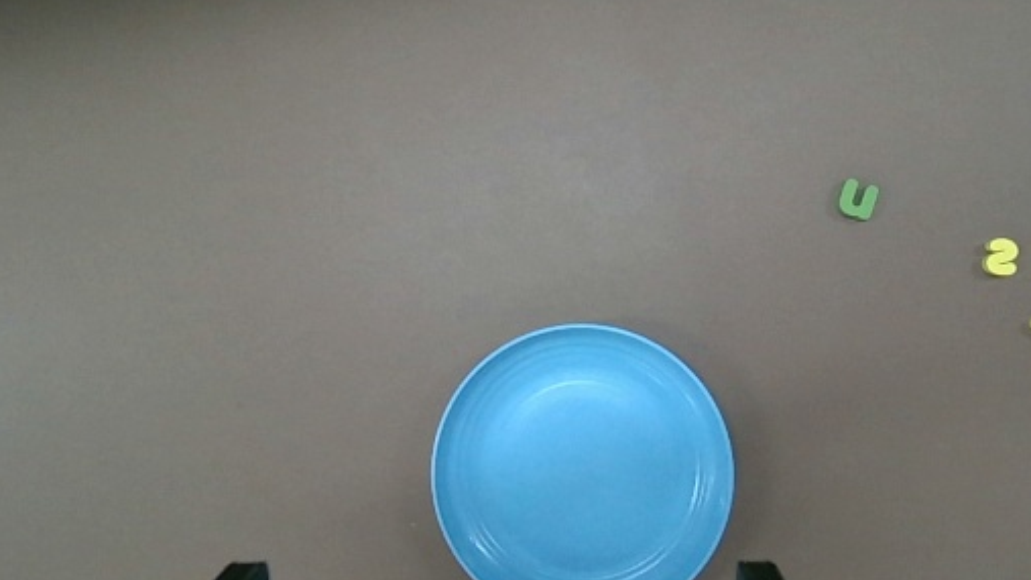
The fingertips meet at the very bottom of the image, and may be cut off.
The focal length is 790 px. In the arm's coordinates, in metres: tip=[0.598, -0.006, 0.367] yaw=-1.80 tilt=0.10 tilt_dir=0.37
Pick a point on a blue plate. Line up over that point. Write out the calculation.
Blue plate: pixel (582, 475)
Where the gripper would land: (571, 367)
Error right in the picture ≈ 0.006 m
Error up in the picture ≈ -0.074 m
Picture right, in the arm's axes = (cos(yaw), sin(yaw)) = (cos(-1.80), sin(-1.80)) = (-0.227, -0.974)
Picture up, in the arm's axes = (-sin(yaw), cos(yaw)) = (0.974, -0.227)
Move = error right × picture right + error up × picture up = 0.006 × (-0.227, -0.974) + (-0.074) × (0.974, -0.227) = (-0.073, 0.011) m
Target = tip + move = (0.598, -0.006) + (-0.073, 0.011) = (0.525, 0.005) m
Length of the move = √((-0.073)² + 0.011²) = 0.074 m
Lined up before the move (within 0.02 m)? 0.074 ≥ 0.02, so no
